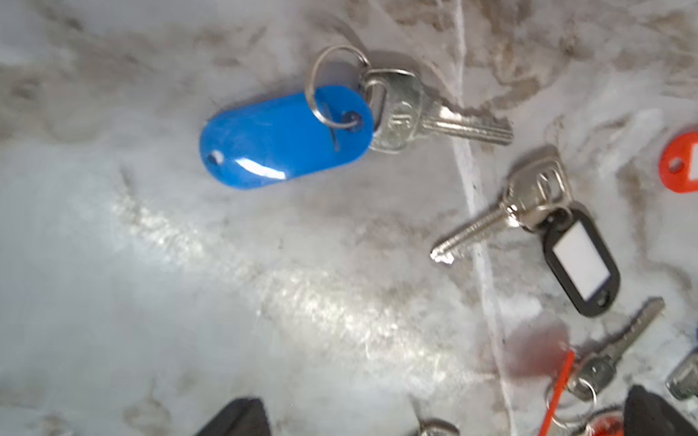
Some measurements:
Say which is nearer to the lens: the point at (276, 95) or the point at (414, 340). the point at (276, 95)
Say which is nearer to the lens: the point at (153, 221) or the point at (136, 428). the point at (153, 221)
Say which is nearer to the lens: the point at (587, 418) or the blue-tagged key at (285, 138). the blue-tagged key at (285, 138)
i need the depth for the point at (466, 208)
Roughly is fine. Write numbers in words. fifteen centimetres
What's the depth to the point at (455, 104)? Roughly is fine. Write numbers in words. thirteen centimetres
